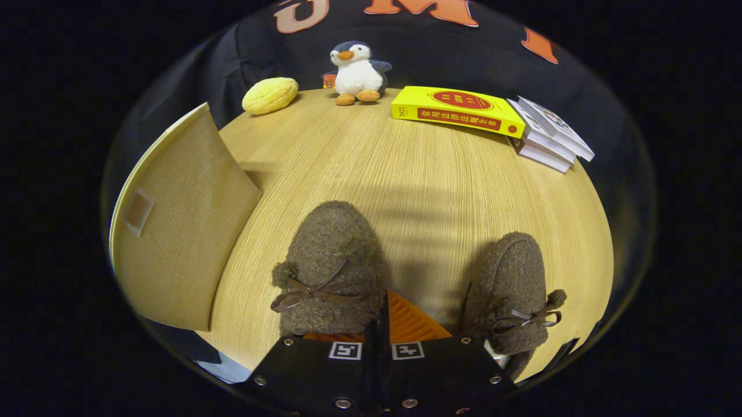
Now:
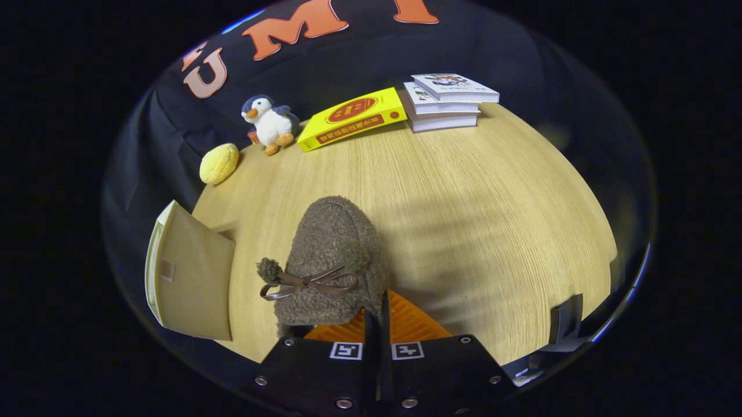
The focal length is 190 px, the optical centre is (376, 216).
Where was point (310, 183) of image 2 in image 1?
[402, 156]
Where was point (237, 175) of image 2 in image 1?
[287, 113]
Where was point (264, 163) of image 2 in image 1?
[330, 110]
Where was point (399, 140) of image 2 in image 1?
[505, 155]
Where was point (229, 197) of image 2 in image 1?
[269, 133]
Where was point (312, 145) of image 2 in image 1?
[407, 115]
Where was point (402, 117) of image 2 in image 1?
[517, 134]
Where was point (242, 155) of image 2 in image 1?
[299, 95]
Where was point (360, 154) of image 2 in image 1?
[466, 151]
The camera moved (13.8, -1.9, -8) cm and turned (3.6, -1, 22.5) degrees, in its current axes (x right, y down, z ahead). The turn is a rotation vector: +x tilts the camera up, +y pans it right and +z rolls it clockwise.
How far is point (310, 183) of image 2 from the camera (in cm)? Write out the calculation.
Same point in image 1: (402, 156)
Lens distortion: too large to triangulate
Estimated depth ≈ 36.0 cm
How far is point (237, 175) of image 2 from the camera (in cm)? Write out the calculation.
Same point in image 1: (287, 113)
Lens distortion: too large to triangulate
Estimated depth ≈ 49.4 cm
